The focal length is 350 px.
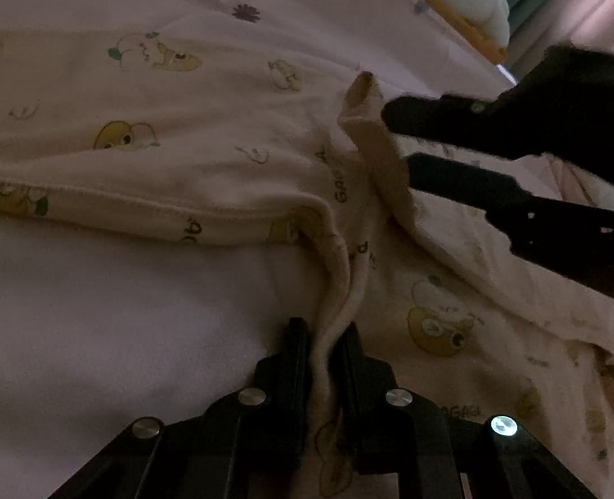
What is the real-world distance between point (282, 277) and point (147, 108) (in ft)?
0.290

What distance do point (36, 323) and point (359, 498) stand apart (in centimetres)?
11.4

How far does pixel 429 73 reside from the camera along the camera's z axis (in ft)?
1.218

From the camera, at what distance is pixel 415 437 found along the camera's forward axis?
6.4cm

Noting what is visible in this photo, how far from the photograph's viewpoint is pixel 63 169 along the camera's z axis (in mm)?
94

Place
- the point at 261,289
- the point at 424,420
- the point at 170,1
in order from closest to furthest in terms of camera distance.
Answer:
the point at 424,420
the point at 261,289
the point at 170,1

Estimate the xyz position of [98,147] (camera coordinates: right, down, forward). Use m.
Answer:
(-0.078, -0.037, 0.106)

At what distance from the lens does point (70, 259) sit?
9.0cm

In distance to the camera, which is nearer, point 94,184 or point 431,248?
point 94,184

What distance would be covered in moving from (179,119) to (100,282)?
7.3cm

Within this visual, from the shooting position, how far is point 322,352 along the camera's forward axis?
10.6 centimetres

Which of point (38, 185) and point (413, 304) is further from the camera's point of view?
point (413, 304)

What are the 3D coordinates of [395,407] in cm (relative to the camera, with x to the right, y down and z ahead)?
(2.1, 3.9, 7.5)

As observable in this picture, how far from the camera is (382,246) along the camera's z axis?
0.143m

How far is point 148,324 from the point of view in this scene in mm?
95

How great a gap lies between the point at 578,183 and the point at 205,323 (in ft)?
1.835

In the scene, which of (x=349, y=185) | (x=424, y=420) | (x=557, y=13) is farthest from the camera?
(x=557, y=13)

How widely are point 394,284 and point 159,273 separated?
0.091 metres

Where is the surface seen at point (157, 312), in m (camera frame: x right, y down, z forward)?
(-0.047, 0.020, 0.099)

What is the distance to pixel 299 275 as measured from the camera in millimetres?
126

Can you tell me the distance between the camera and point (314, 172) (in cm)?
14.0

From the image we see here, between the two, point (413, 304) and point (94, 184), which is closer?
point (94, 184)

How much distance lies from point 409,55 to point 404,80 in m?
0.065
